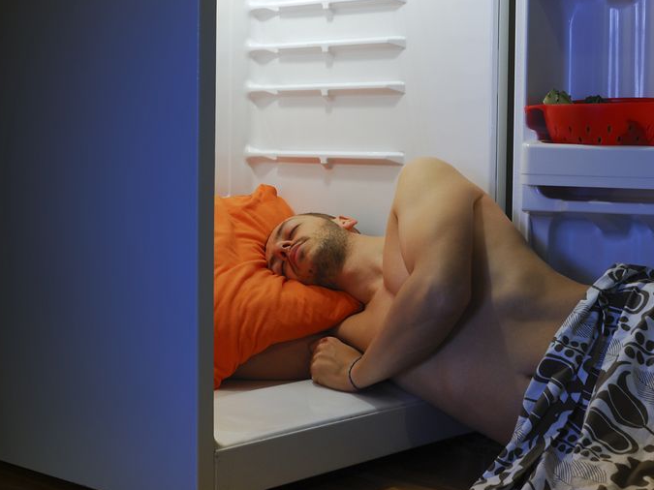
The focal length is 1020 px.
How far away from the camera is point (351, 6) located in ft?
8.50

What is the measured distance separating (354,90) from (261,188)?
35 centimetres

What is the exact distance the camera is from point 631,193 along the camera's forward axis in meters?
2.18

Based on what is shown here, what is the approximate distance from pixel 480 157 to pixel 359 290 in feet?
1.37

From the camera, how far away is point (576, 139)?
2049 millimetres

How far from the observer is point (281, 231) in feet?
7.97

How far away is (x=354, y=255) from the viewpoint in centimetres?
238

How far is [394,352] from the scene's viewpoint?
6.85 ft

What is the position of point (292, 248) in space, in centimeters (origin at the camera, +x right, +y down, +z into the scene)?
(-8, 1, 237)

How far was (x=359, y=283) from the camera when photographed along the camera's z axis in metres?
2.36

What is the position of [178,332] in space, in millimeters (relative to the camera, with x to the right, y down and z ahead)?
(-247, 147, 1743)

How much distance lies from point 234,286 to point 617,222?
84cm

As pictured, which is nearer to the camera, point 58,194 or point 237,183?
point 58,194

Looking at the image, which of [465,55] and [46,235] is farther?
[465,55]

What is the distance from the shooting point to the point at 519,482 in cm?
176

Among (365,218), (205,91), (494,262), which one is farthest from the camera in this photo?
(365,218)

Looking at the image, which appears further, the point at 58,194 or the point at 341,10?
the point at 341,10

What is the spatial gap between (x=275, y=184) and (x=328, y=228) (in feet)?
1.43

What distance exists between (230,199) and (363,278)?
0.44m

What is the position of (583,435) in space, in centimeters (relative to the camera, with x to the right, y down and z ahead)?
(45, 33, 175)

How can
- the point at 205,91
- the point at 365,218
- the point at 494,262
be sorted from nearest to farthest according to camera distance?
the point at 205,91 < the point at 494,262 < the point at 365,218

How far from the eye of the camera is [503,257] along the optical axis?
2098 mm

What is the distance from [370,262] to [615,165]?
63 cm
